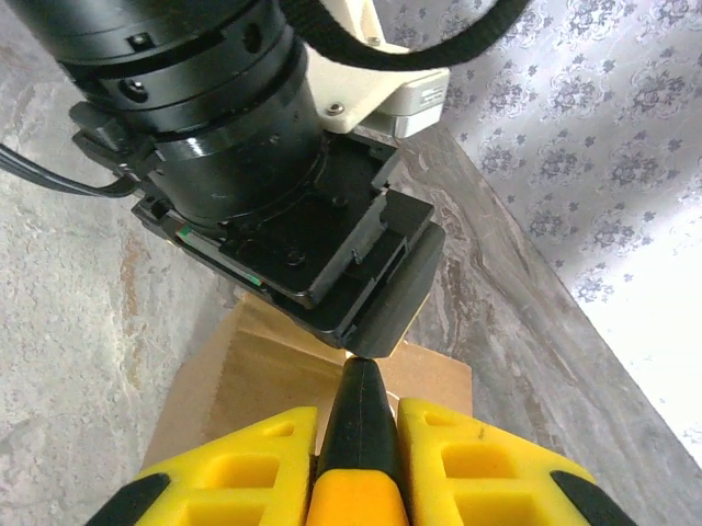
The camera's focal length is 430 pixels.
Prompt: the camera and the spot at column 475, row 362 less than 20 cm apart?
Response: no

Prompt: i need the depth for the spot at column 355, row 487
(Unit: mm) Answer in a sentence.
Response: From the viewpoint of this photo, the spot at column 355, row 487 is 60 mm away.

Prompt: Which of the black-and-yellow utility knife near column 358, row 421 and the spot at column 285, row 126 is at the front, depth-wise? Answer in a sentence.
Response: Between the black-and-yellow utility knife near column 358, row 421 and the spot at column 285, row 126, the lens is nearest to the black-and-yellow utility knife near column 358, row 421.

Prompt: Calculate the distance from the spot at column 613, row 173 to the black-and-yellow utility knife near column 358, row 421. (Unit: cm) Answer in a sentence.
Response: The black-and-yellow utility knife near column 358, row 421 lies at a distance from the spot at column 613, row 173 of about 57.0 cm.

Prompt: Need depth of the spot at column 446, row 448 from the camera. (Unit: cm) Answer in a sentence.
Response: The spot at column 446, row 448 is at a depth of 6.8 cm.

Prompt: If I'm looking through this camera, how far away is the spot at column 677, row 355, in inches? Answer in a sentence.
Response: From where the picture was taken, the spot at column 677, row 355 is about 21.8 in away.

